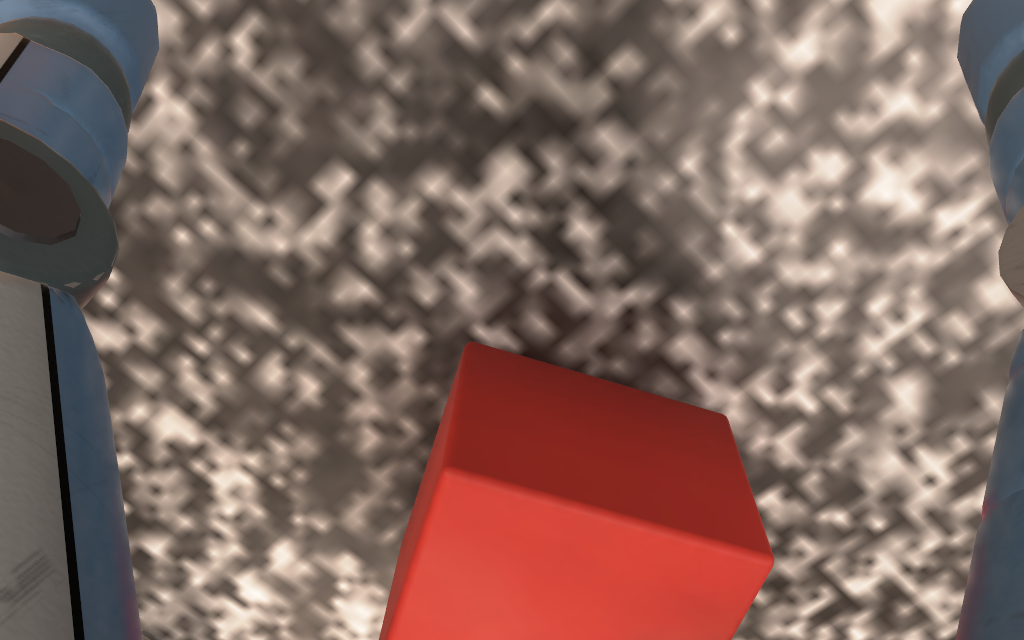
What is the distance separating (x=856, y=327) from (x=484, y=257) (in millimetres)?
92

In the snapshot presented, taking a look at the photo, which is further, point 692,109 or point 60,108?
point 692,109

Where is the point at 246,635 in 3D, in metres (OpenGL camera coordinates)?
(-0.080, -0.096, -0.267)

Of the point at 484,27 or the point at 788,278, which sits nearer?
the point at 484,27

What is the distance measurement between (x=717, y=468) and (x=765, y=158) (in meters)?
0.071

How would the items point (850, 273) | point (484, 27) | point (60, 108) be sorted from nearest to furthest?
point (60, 108)
point (484, 27)
point (850, 273)

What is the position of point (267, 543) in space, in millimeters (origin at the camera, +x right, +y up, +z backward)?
(-70, -64, -251)

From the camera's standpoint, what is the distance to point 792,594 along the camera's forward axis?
251mm

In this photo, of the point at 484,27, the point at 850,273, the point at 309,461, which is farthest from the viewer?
the point at 309,461

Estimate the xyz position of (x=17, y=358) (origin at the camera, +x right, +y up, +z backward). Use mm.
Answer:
(-36, -3, -64)

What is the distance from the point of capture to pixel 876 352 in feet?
0.710

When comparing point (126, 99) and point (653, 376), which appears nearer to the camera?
point (126, 99)

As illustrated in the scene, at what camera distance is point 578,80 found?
0.191 m

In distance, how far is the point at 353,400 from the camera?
0.229m

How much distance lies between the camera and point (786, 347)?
8.54 inches

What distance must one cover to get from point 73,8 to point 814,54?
0.143m

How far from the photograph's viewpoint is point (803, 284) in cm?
20.9

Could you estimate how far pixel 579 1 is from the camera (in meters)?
0.184

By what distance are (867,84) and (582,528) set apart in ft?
0.367

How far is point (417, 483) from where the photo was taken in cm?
24.0

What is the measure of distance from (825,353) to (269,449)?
0.480ft

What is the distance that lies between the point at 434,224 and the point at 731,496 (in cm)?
9.1

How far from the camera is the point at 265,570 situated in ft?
0.838
